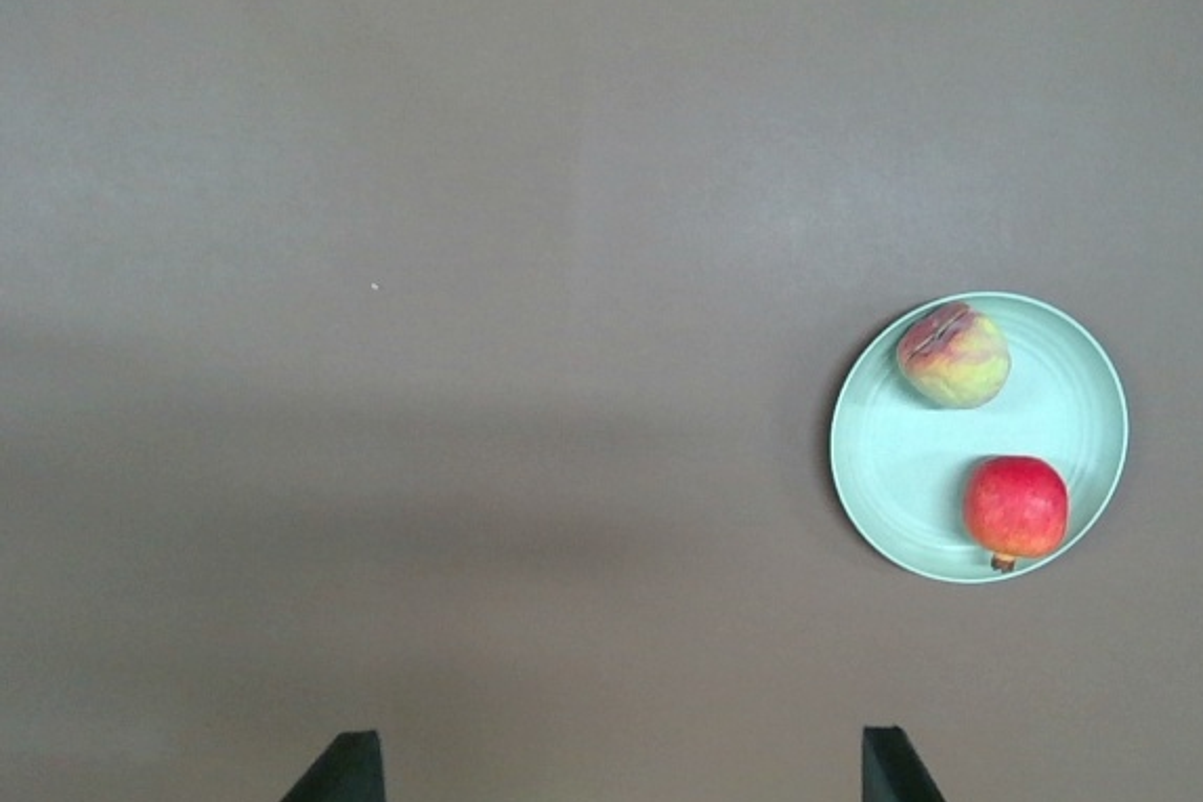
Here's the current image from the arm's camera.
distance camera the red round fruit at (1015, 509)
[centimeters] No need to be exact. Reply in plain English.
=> The distance from the camera to the red round fruit at (1015, 509) is 57 cm.
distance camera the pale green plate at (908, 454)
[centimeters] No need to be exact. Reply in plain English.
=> The distance from the camera to the pale green plate at (908, 454) is 64 cm.
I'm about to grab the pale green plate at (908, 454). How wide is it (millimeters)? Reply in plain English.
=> The real-world width of the pale green plate at (908, 454) is close to 224 mm.
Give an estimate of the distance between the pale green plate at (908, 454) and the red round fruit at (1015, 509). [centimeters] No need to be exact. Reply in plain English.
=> The segment joining the pale green plate at (908, 454) and the red round fruit at (1015, 509) has a length of 10 cm.
